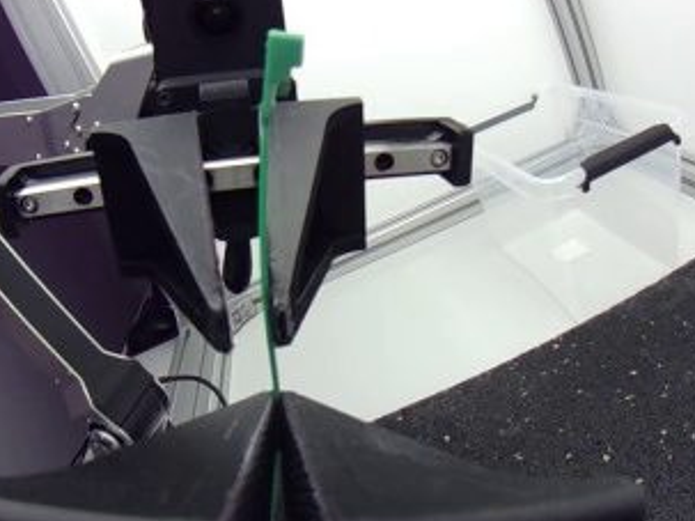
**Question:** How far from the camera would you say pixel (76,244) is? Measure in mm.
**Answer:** Approximately 2208 millimeters.

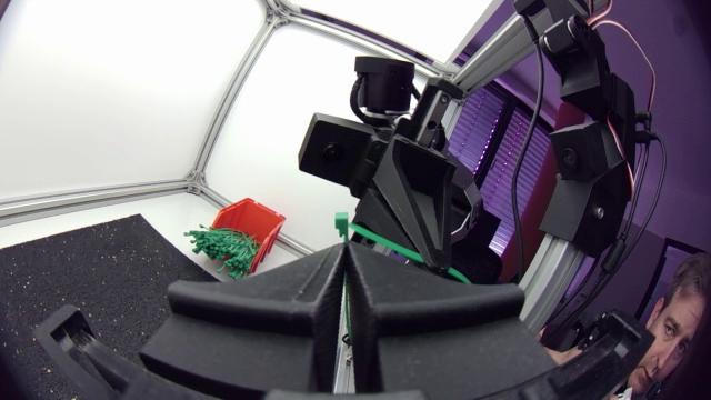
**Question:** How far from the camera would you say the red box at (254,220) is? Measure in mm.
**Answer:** Approximately 743 millimeters.

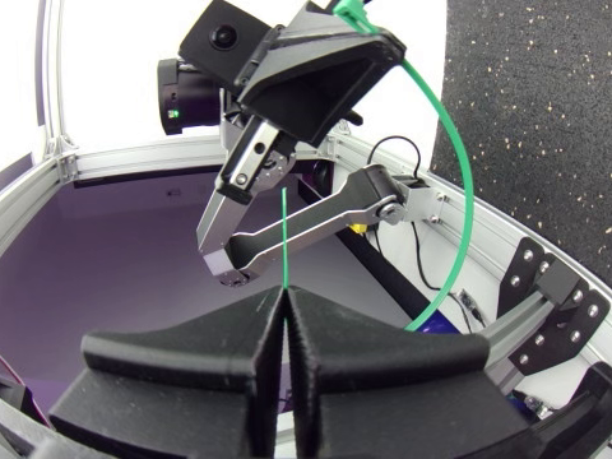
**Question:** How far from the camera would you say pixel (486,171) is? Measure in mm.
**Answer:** Approximately 362 millimeters.

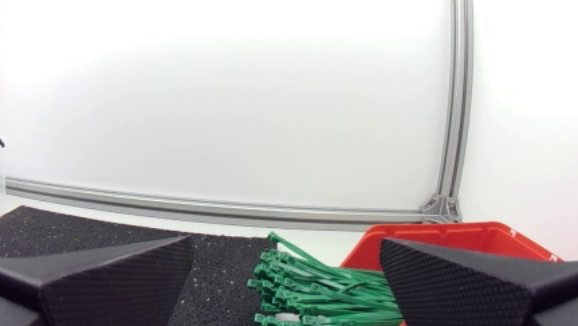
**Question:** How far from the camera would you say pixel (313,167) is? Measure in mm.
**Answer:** Approximately 629 millimeters.

